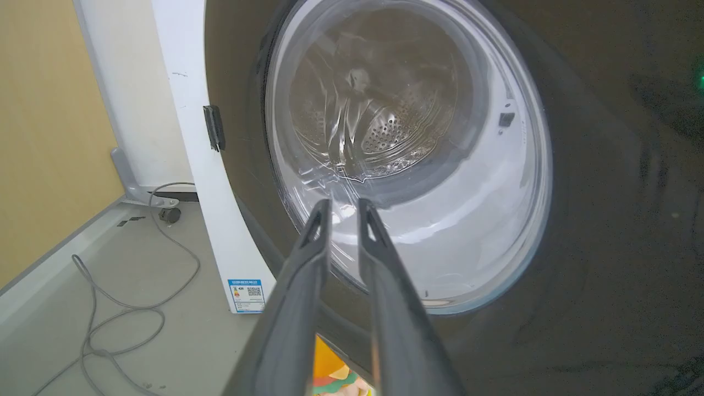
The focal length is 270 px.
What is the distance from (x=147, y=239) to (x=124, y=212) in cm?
20.0

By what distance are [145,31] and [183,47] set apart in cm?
63.2

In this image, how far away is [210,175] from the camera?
43.3cm

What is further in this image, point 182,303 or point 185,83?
point 182,303

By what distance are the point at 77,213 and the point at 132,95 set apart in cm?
40.2

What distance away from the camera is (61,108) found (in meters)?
0.707

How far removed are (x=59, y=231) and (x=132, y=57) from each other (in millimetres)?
555

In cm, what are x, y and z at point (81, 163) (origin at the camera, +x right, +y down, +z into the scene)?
(-80.7, -8.5, 78.2)

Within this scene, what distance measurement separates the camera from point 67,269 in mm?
745

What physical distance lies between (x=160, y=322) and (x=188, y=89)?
0.561 metres

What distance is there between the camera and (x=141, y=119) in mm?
887

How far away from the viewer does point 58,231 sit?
2.382ft

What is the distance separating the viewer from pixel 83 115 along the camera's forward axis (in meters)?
0.772

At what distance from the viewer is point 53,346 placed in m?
0.551

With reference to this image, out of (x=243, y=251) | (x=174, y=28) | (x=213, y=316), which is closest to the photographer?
(x=174, y=28)

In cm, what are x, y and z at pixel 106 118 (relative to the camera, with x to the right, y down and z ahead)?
(-79.3, -24.0, 85.2)

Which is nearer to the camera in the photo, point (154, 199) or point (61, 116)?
point (61, 116)

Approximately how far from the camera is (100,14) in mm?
729

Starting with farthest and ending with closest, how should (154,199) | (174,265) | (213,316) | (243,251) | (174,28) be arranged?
(154,199)
(174,265)
(213,316)
(243,251)
(174,28)

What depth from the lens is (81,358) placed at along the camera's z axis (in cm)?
53.4

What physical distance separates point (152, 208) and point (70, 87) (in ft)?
1.499

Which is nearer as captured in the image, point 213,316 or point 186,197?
point 213,316

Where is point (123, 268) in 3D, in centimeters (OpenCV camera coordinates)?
(-65.2, 22.4, 76.0)
